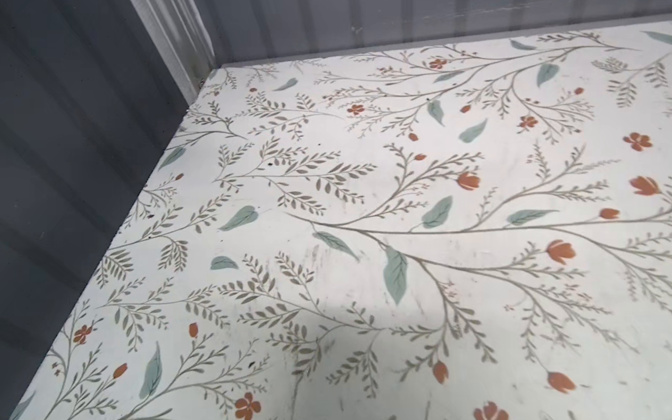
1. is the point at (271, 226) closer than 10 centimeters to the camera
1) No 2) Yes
1) No
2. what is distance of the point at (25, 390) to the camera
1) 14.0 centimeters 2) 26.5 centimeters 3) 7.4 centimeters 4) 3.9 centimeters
2) 26.5 centimeters
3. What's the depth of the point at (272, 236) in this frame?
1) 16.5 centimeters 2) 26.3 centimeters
2) 26.3 centimeters
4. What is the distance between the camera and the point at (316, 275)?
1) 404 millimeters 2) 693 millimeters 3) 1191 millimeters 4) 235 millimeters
4) 235 millimeters
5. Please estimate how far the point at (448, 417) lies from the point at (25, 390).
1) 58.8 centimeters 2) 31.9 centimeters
2) 31.9 centimeters
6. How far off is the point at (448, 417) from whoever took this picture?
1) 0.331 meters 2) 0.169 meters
2) 0.169 meters
